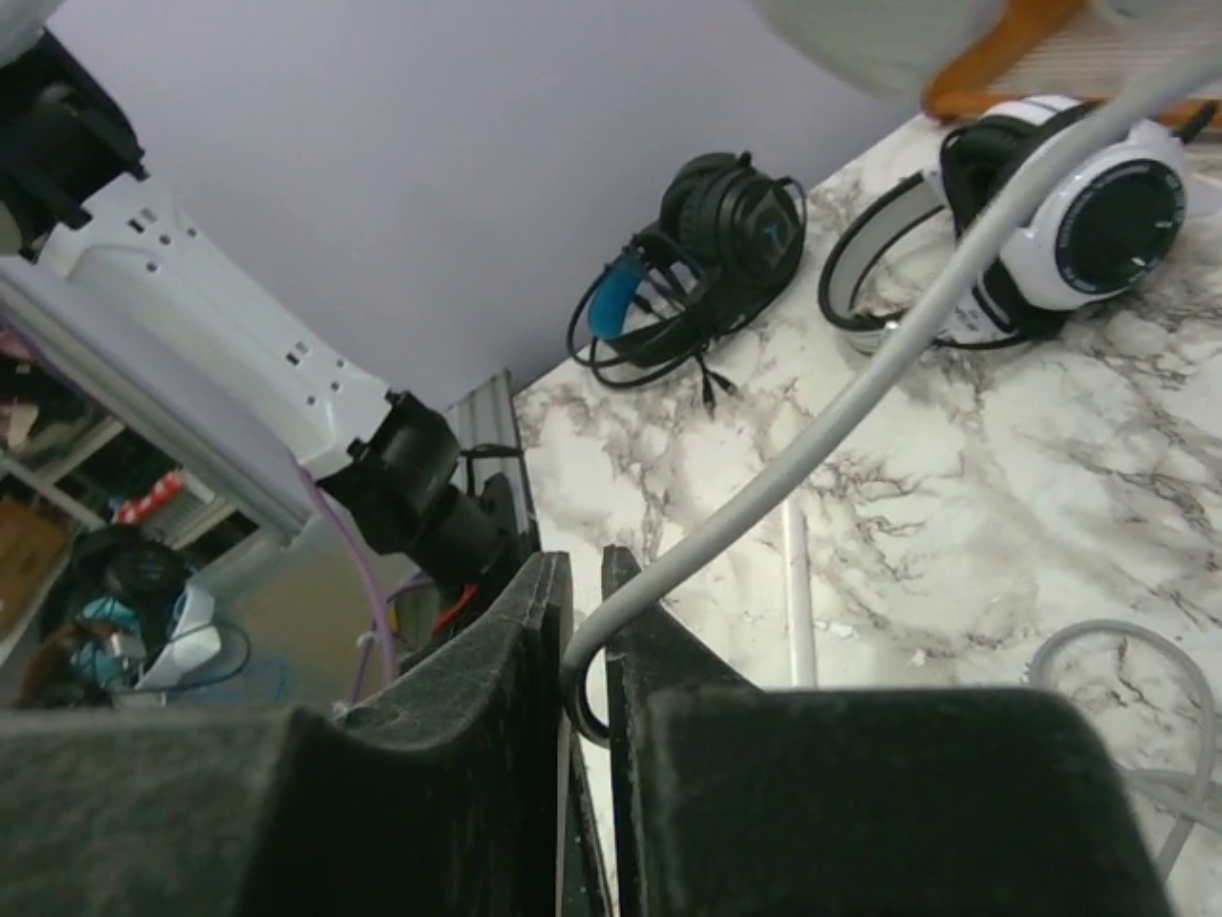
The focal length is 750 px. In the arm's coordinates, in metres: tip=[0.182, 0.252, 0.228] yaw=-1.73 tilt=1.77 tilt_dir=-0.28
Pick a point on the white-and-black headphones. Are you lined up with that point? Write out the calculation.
White-and-black headphones: at (1110, 224)
Where the gripper would land if it went straight down: below the picture
Error right in the picture ≈ 0.205 m
Error up in the picture ≈ 0.256 m
Picture right, in the arm's axes = (cos(yaw), sin(yaw)) = (cos(-1.73), sin(-1.73)) = (-0.159, -0.987)
Picture up, in the arm's axes = (-sin(yaw), cos(yaw)) = (0.987, -0.159)
Move = error right * picture right + error up * picture up = 0.205 * (-0.159, -0.987) + 0.256 * (0.987, -0.159) = (0.220, -0.243) m
New position = tip + move = (0.182, 0.252) + (0.220, -0.243) = (0.402, 0.009) m
Distance to move = sqrt(0.220^2 + (-0.243)^2) = 0.328 m
Lined up (within 0.02 m)? 0.328 >= 0.02, so no
